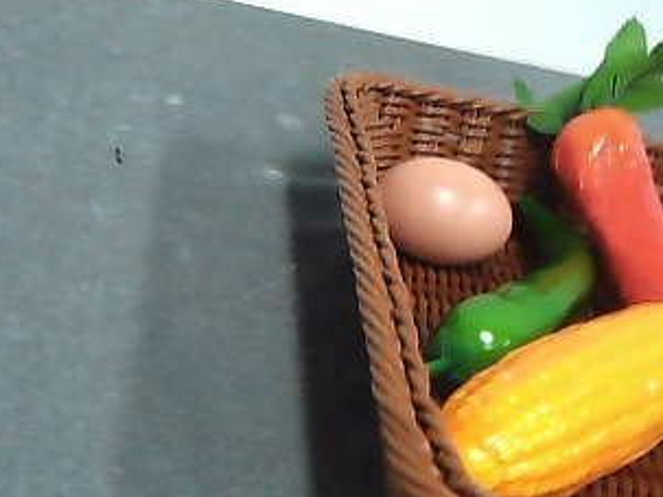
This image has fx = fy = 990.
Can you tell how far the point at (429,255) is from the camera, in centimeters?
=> The point at (429,255) sits about 43.3 cm away.
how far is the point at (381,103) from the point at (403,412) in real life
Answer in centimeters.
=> Best guess: 24.2 cm.
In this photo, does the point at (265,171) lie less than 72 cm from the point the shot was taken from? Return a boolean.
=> true
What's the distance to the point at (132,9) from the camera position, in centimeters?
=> It's roughly 65.7 cm from the lens.
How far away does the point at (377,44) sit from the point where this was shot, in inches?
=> It's 29.2 in away.
